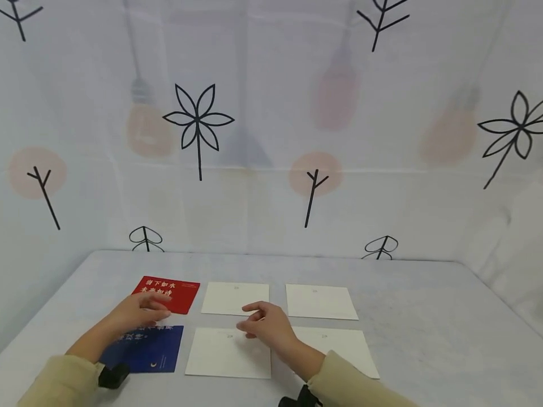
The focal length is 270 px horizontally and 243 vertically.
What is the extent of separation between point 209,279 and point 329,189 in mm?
369

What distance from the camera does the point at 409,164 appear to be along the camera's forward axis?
59.1 cm

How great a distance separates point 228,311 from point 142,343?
170 mm

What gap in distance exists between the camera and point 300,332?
20.56 inches

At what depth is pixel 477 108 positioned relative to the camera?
1.754 feet

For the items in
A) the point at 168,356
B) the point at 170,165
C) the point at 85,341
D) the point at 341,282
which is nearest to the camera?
the point at 85,341

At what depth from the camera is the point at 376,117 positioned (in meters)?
0.535

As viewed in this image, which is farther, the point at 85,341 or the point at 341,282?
the point at 341,282

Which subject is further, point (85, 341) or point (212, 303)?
point (212, 303)

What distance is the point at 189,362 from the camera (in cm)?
44.8

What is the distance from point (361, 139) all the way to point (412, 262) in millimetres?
420

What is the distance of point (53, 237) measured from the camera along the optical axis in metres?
0.566

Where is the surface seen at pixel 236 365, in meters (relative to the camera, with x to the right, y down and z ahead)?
(-0.060, 0.305, 0.446)

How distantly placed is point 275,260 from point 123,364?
0.416m

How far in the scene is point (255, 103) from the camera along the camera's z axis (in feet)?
1.693

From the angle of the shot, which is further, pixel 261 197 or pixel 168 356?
pixel 261 197

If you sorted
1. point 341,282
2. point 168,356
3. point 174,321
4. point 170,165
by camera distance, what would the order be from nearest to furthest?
1. point 168,356
2. point 174,321
3. point 170,165
4. point 341,282

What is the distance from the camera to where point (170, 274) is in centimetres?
63.2

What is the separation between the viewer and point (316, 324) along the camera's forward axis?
541 mm

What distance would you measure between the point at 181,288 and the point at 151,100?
1.482 ft

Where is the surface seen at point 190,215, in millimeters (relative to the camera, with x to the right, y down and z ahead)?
(-203, 34, 647)

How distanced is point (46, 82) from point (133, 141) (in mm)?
182

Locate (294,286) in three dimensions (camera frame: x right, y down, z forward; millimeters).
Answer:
(52, 214, 626)
